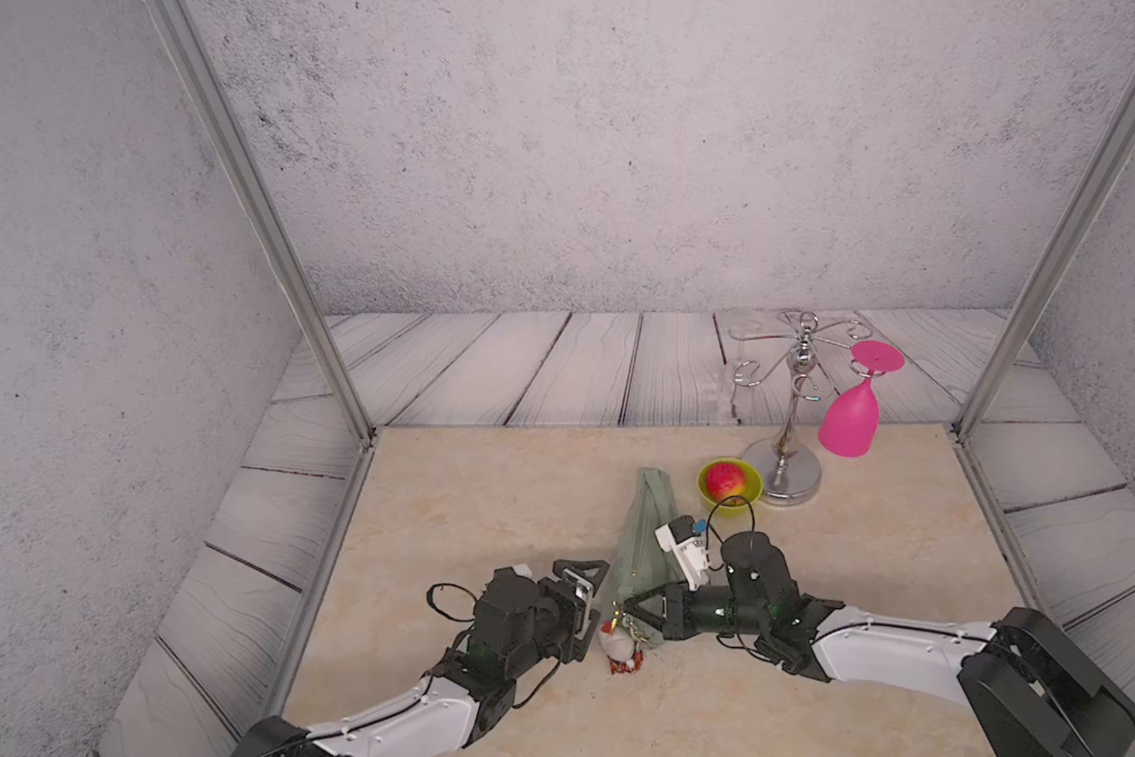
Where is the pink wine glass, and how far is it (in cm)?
(848, 426), 99.2 cm
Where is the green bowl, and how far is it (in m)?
(730, 487), 1.066 m
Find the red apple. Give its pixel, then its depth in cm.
(727, 484), 106.7 cm
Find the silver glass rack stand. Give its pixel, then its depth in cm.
(786, 471), 114.8 cm
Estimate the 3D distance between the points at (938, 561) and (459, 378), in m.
0.896
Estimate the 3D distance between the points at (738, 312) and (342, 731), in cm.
83.1
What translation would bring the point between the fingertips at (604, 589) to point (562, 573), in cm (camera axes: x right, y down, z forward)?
-4.9, -3.4, -8.0
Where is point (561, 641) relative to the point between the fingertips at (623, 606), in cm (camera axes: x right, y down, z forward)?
-7.5, 2.9, -6.2
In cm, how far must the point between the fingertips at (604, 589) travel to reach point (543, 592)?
10.8
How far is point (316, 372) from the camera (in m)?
1.123
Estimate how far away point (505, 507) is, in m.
1.119
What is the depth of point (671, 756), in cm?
84.6
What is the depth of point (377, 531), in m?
1.090
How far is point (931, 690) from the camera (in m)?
0.544
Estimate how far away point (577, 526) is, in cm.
109.4
